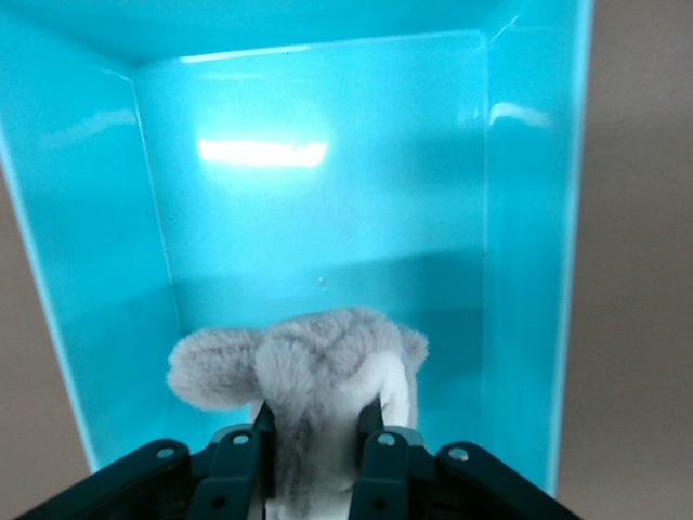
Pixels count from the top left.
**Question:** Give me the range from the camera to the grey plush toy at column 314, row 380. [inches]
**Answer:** Around 5.3 in.

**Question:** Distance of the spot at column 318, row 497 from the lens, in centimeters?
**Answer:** Depth: 13.0 cm.

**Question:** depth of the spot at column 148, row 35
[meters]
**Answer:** 0.221 m or so.

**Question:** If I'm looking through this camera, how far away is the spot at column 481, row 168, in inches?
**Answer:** It's about 10.3 in away.

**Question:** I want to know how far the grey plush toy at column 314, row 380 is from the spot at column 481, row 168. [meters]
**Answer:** Estimated: 0.186 m.

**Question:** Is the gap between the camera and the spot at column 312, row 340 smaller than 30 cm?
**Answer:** Yes.

